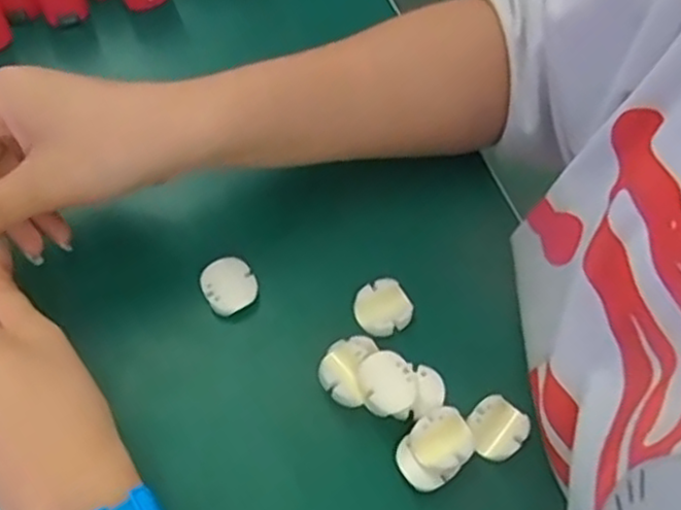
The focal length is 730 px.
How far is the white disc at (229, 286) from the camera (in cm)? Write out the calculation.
Edges: (214, 260), (243, 309)
Physical size ≈ 2.8 cm
Apparent size = √((243 − 214)² + (309 − 260)²) = 57 px
Depth = focal length × physical size ÷ apparent size = 730 × 2.8 ÷ 57 = 35.9 cm
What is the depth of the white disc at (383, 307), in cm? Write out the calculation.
Edges: (353, 307), (413, 307)
Physical size ≈ 3.0 cm
Apparent size = 413 − 353 = 60 px
Depth = focal length × physical size ÷ apparent size = 730 × 3.0 ÷ 60 = 36.5 cm
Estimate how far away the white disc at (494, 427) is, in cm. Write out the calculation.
Edges: (472, 411), (520, 447)
Physical size ≈ 2.7 cm
Apparent size = √((520 − 472)² + (447 − 411)²) = 60 px
Depth = focal length × physical size ÷ apparent size = 730 × 2.7 ÷ 60 = 32.9 cm
